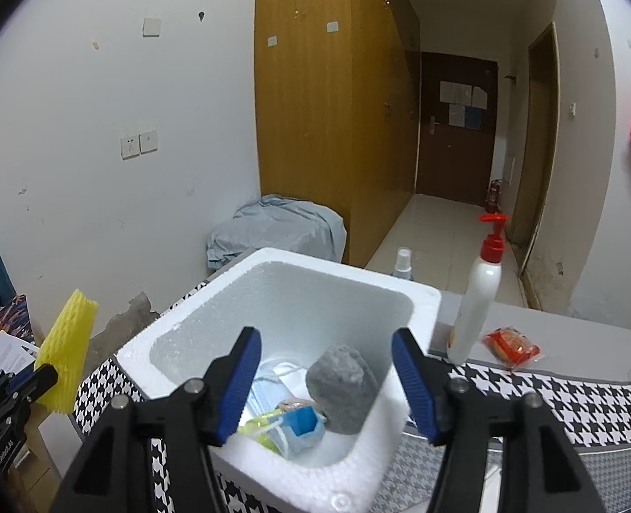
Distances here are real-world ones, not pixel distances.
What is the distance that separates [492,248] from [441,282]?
167.5 centimetres

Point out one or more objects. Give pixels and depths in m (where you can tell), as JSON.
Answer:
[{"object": "red snack packet", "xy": [512, 346], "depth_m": 0.292}, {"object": "small yellow-green packet", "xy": [259, 426]}, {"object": "blue face mask", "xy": [273, 402], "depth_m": 0.241}, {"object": "small spray bottle", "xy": [403, 262], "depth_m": 0.325}, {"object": "grey sock", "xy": [341, 390], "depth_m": 0.186}, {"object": "foam box", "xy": [281, 266], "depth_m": 0.245}]

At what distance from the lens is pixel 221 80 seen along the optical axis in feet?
3.638

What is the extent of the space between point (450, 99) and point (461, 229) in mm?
1786

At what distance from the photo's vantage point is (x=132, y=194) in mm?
895

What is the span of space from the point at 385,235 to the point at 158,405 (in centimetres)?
240.7

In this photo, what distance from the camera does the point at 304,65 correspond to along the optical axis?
3.772 ft

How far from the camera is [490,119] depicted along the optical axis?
8.633 ft

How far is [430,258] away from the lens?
2053 mm

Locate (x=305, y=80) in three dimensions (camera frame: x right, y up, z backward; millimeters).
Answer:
(-57, 902, -1188)

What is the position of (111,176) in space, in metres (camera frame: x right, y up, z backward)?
(-0.782, 0.308, -0.785)

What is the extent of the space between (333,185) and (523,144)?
2127 mm

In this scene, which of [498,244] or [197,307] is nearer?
[197,307]

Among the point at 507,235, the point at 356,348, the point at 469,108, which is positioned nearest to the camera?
the point at 356,348

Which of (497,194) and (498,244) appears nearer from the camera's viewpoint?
(498,244)

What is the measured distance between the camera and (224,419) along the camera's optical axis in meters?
0.068

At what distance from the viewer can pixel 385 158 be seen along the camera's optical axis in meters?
1.899

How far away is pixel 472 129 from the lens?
9.271 feet
